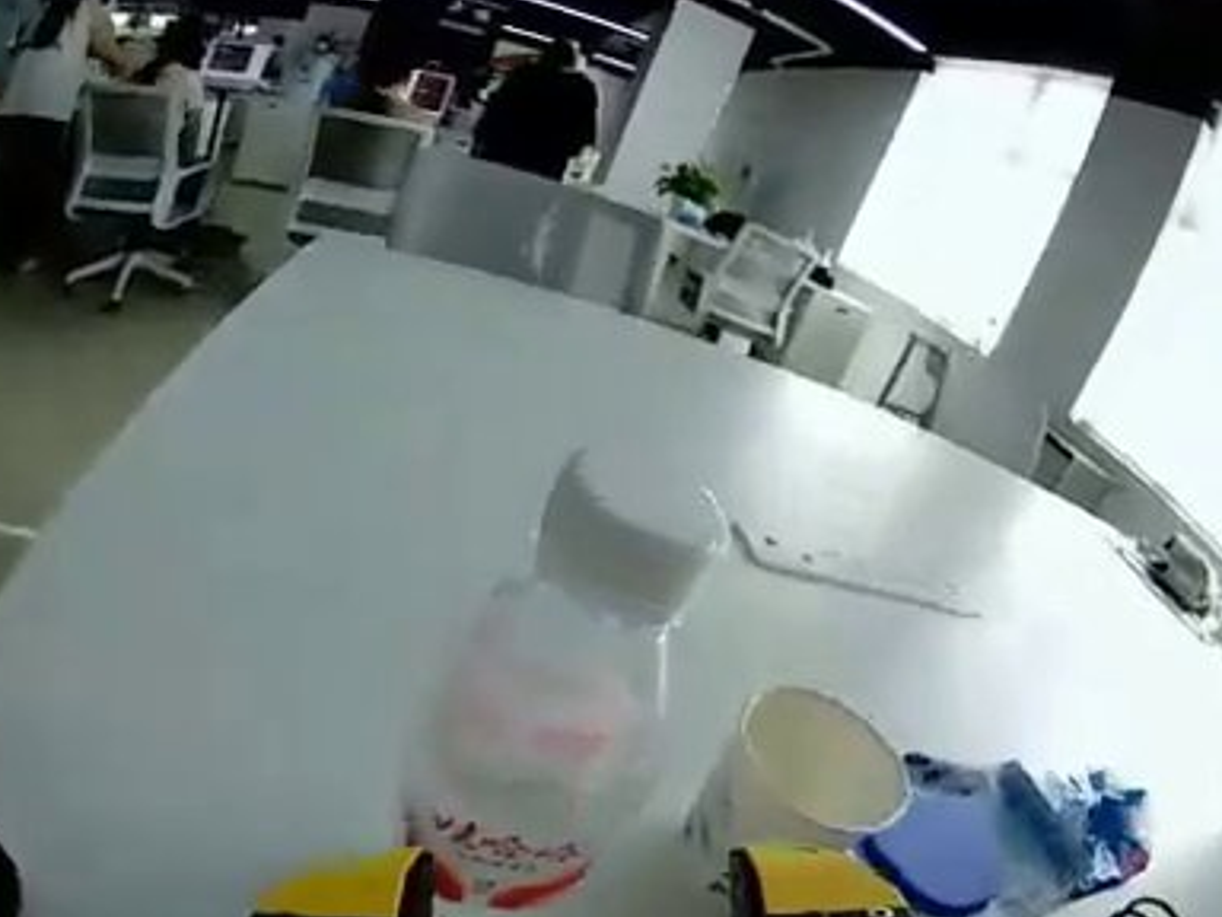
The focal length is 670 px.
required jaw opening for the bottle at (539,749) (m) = 0.05
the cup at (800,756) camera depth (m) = 0.24
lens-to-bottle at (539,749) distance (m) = 0.13
